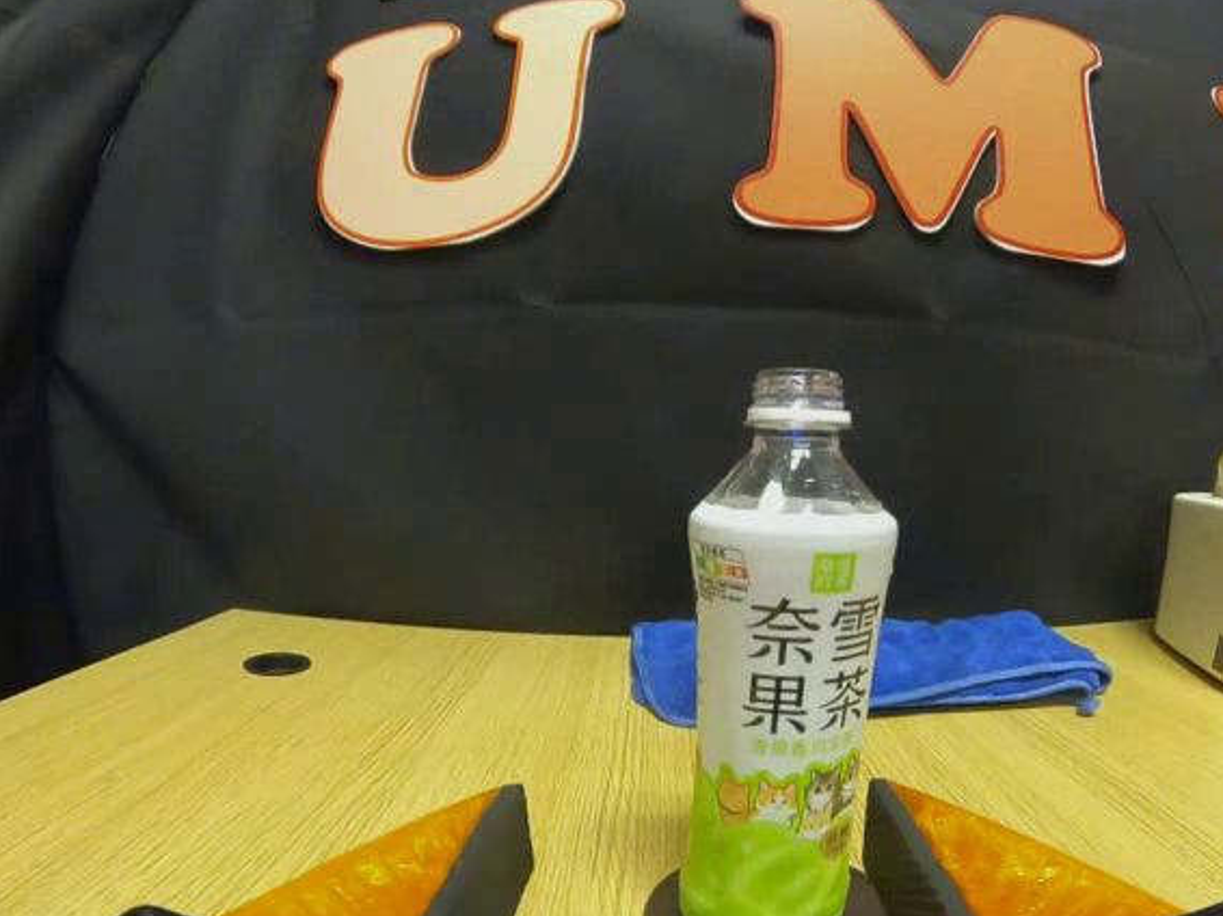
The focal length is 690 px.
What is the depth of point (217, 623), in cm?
53.7
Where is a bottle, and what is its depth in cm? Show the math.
Position in the image: (789, 526)
Endpoints: (699, 659), (874, 664)
Size in the image = √((874 - 699)² + (664 - 659)²) = 175 px
True size ≈ 5.2 cm
Distance from the camera = focal length · true size / size in the image = 690 · 5.2 / 175 = 20.5 cm
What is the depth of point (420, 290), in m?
0.535
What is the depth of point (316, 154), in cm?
51.4
